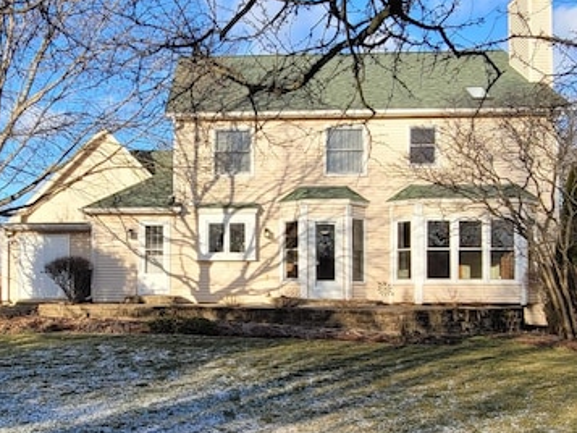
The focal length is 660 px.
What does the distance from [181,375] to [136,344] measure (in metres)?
2.31

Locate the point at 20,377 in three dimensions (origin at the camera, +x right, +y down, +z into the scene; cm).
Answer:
(-320, 192, 753)

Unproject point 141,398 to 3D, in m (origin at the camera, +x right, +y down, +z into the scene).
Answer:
(-1.51, 1.87, 6.61)

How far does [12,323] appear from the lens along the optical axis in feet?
37.6

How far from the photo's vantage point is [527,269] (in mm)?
17063

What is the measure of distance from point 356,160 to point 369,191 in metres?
0.90

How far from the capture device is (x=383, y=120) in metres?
18.1

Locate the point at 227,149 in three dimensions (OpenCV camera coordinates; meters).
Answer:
(-1.65, -1.78, 17.48)

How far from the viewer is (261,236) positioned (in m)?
17.6

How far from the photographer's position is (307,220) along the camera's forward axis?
17160 mm

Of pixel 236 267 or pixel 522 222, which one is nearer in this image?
pixel 522 222

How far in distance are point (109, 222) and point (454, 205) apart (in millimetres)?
9016

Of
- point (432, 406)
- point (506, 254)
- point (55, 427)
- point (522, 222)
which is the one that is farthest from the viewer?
point (506, 254)

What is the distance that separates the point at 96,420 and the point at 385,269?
12755 millimetres

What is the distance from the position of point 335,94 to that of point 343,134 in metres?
1.15

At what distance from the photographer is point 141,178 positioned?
64.5ft

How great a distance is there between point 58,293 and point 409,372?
45.0 feet

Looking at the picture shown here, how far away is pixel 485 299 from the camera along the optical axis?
1696 cm

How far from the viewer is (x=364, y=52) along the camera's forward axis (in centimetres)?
425

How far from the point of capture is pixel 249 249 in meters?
17.5

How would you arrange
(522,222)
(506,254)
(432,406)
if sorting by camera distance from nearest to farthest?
(432,406), (522,222), (506,254)
